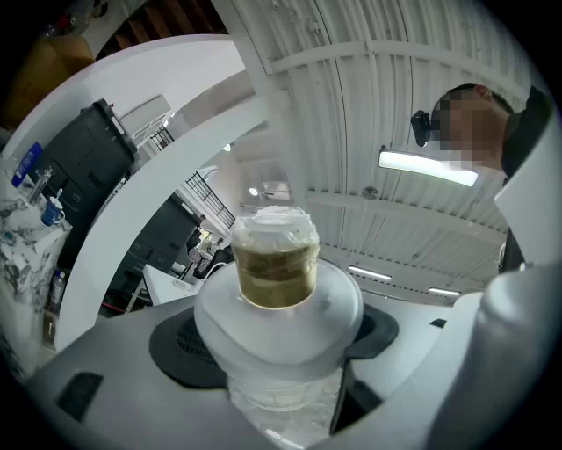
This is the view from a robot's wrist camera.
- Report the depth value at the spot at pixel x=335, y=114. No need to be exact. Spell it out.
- four feet
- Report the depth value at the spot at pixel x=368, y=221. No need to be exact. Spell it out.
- seven feet
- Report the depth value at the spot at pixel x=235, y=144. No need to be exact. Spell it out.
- twenty feet
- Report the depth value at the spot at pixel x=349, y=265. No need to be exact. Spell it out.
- ten feet
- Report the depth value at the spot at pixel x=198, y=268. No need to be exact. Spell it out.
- six feet
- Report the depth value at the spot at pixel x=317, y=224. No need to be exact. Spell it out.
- ten feet
